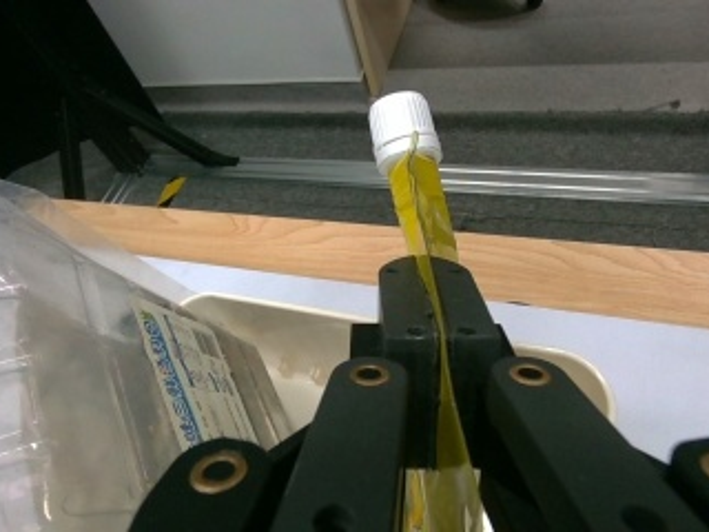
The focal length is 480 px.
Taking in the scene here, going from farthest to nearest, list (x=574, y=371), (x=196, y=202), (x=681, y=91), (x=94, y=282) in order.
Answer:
(x=196, y=202), (x=681, y=91), (x=574, y=371), (x=94, y=282)

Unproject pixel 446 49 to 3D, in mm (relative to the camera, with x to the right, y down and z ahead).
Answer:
(293, -687, 1510)

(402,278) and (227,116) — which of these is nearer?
(402,278)

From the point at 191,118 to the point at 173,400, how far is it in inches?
64.60

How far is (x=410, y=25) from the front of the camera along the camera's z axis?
1.63 m

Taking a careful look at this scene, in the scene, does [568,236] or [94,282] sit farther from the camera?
[568,236]

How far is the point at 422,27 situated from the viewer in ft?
5.27

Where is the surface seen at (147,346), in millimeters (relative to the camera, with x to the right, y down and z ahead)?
(-78, 31, 186)

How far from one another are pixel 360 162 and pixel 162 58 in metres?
0.76

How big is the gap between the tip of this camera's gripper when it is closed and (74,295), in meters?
0.12

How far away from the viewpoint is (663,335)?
290mm

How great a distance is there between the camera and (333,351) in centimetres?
28.6

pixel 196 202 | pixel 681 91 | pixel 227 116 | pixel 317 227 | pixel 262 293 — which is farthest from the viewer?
pixel 227 116

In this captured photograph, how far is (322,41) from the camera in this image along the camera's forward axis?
1.34m

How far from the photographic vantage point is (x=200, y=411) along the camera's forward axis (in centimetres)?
19.5

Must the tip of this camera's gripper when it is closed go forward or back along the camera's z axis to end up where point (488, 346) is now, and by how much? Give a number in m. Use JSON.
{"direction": "back", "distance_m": 0.032}

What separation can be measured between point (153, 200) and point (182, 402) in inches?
55.92

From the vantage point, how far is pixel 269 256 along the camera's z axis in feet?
1.42

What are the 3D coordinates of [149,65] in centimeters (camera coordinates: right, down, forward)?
(-66.1, -65.0, 158.3)

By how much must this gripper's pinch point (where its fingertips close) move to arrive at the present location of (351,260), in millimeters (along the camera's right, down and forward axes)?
(-17, -11, 295)

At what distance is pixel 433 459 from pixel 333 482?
35 mm

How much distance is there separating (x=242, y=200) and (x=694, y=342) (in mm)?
1241

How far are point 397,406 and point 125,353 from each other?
0.14 m

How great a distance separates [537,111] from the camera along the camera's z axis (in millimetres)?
1265

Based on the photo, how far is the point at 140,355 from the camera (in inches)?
7.06

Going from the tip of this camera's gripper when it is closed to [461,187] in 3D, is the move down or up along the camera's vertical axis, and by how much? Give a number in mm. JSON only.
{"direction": "up", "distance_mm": 204}

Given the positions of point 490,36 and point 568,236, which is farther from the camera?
point 490,36
